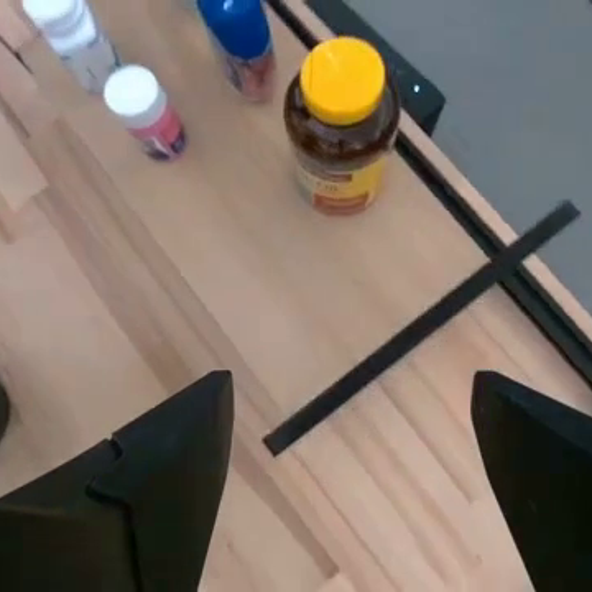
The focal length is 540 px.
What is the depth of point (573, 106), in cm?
136.3
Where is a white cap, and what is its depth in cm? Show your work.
Pixel: (135, 97)
Edge pixels: (113, 73), (159, 118)
Apparent span = sqrt((159 - 113)**2 + (118 - 73)**2) = 64 px
Real span ~ 4.3 cm
Distance = focal length * real span / apparent span = 540 * 4.3 / 64 = 36.3 cm
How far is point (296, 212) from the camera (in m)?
0.425
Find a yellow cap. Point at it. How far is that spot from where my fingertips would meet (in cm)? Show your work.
Where the fingertips would meet: at (361, 389), depth ~ 10.9 cm
Yellow cap: at (342, 66), depth ~ 29.9 cm
Forward = object depth - fingertip depth = 29.9 - 10.9 = 19.0 cm
Right of the fingertips ~ 0.8 cm
Down from the fingertips ~ -14.8 cm
Distance = sqrt(forward**2 + right**2 + down**2) = sqrt(19.0**2 + 0.8**2 + (-14.8)**2) = 24.1 cm
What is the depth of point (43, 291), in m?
0.472
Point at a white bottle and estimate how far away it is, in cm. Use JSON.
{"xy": [76, 43], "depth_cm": 39.4}
